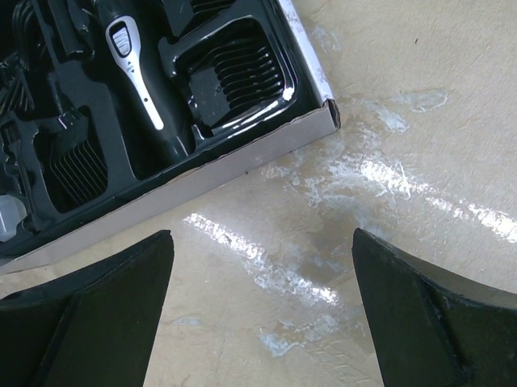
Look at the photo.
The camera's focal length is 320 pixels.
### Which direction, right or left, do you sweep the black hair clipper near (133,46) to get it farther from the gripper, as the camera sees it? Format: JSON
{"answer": "left"}

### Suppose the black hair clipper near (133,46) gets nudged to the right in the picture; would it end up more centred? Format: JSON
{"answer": "yes"}

